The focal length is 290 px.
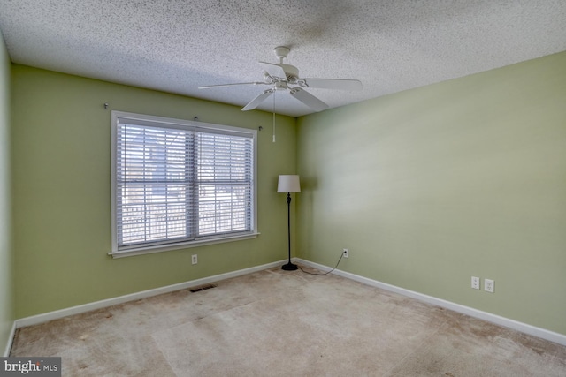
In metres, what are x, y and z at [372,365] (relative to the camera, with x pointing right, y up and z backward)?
(0.67, -1.33, -2.18)

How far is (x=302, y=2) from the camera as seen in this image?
71.6 inches

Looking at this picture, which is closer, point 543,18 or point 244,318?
point 543,18

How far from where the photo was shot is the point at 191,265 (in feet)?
12.6

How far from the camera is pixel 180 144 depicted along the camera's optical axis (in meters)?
3.73

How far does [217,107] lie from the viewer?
4062 millimetres

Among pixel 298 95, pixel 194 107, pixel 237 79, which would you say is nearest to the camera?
pixel 298 95

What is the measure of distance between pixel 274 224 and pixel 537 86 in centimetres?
356

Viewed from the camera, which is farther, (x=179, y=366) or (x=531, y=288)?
(x=531, y=288)

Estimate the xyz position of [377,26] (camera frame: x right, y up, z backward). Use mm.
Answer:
(672, 1162, -2084)

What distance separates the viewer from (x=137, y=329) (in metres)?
2.70

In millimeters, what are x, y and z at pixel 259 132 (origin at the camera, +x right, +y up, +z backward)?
(-362, 861, -4512)

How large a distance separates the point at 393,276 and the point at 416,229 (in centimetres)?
69

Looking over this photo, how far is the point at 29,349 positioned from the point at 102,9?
266 centimetres

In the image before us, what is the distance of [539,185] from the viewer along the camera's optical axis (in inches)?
103

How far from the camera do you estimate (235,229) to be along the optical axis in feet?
14.2

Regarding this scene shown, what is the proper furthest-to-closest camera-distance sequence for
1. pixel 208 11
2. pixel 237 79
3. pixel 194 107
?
pixel 194 107, pixel 237 79, pixel 208 11

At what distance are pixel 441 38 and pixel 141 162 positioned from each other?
3.22 m

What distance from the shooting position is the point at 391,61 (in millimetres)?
2688

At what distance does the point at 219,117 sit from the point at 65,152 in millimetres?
1845

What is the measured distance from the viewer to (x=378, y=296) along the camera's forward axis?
11.6ft

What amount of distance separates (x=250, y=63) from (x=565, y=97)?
2.73 metres

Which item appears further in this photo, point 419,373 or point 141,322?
point 141,322
